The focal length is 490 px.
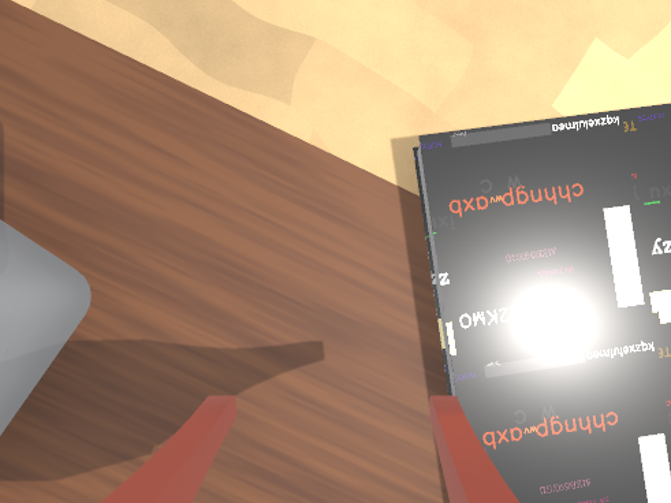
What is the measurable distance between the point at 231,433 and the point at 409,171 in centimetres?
13.5

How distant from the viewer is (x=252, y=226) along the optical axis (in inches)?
8.29

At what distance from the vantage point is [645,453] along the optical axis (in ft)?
0.597

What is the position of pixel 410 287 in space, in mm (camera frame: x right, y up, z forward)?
(33, -16, 207)

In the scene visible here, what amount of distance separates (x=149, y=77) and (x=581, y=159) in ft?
0.601

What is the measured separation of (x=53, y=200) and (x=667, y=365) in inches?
10.27

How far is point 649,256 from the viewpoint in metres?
0.186

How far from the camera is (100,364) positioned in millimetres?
209

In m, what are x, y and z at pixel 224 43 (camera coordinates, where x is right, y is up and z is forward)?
(-0.047, 0.090, 0.216)

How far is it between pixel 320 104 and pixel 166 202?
0.078 m

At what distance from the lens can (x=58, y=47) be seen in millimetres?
217

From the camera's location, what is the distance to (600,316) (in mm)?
185

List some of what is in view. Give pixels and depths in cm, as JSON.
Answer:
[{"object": "book", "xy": [636, 332], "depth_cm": 18.5}]

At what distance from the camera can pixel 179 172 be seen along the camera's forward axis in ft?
0.698

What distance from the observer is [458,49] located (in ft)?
0.697
